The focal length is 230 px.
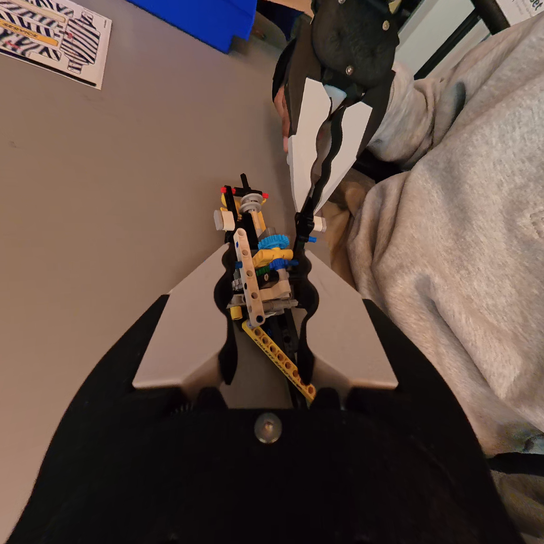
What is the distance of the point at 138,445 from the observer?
0.155ft

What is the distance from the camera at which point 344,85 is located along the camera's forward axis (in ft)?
0.628

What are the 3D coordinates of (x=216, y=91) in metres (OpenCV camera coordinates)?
(-0.068, -0.219, 0.276)

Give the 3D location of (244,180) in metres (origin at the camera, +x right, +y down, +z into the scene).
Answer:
(-0.023, -0.077, 0.190)

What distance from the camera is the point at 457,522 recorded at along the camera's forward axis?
3.8 centimetres

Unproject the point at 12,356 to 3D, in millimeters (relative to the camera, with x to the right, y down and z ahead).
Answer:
(-133, 44, 117)

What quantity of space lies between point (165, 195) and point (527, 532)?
399mm

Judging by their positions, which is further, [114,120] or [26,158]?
[114,120]

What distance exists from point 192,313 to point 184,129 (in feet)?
0.729

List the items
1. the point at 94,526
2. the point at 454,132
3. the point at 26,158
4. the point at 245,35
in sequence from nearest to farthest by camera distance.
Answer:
the point at 94,526 → the point at 26,158 → the point at 454,132 → the point at 245,35

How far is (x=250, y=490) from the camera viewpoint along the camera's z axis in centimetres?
4.2

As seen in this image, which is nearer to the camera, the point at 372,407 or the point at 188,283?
the point at 372,407

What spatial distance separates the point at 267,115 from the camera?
30.9 centimetres

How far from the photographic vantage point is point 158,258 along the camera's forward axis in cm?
17.1

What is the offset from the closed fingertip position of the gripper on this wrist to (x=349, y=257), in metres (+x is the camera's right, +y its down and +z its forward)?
(0.092, -0.003, 0.117)

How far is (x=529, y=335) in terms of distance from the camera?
180 millimetres

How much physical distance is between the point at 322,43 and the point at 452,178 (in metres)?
0.174

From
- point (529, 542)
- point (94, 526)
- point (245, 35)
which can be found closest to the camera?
point (94, 526)

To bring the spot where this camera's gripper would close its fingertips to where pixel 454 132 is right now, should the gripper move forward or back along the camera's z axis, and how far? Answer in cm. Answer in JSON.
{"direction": "forward", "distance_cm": 11.2}

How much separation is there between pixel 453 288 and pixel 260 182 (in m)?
0.214

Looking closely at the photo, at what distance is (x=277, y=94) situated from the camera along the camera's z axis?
24.3 cm

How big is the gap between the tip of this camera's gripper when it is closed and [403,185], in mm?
228

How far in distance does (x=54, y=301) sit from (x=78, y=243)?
0.130 feet

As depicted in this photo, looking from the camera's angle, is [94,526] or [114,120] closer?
[94,526]

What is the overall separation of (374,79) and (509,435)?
368 millimetres

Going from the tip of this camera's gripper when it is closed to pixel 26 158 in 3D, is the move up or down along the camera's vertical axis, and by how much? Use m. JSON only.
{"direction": "up", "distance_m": 0.062}

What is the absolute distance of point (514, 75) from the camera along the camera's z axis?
23.1 cm
